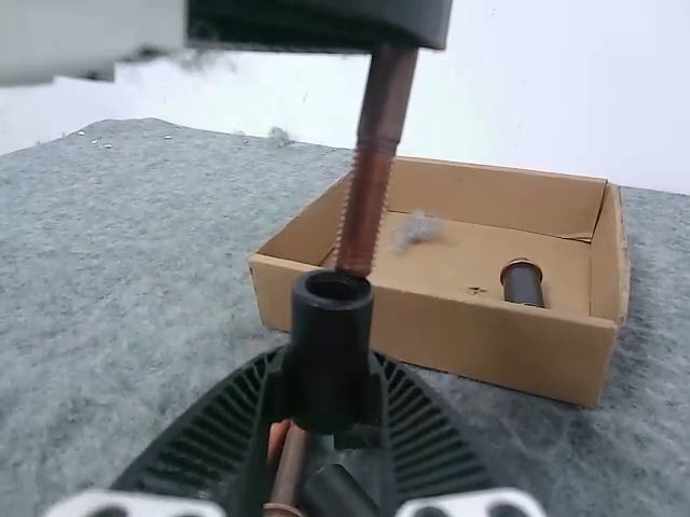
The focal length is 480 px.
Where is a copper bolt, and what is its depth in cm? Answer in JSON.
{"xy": [391, 70], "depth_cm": 10.0}
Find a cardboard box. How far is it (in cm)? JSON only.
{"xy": [444, 318], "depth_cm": 19.2}
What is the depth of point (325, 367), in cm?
10.7
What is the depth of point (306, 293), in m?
0.108
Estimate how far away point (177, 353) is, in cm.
22.9
